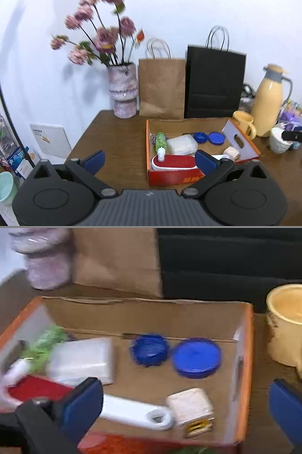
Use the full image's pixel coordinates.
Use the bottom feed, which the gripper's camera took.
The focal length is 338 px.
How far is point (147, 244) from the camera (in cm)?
57.8
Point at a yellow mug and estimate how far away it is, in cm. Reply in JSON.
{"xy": [301, 330], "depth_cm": 39.4}
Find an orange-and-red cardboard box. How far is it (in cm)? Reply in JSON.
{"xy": [245, 366], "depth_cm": 34.9}
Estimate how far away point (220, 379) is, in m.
0.427
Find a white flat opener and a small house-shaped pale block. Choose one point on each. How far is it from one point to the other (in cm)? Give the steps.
White flat opener: at (137, 412), depth ≈ 35.7 cm
Small house-shaped pale block: at (191, 407), depth ≈ 35.0 cm
Gap in the image plane ≈ 6.1 cm
Depth gap = 35.7 − 35.0 = 0.7 cm
Straight-line distance = √(gap in the image plane² + depth gap²) = √(6.1² + 0.7²) = 6.1 cm
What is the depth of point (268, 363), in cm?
44.6
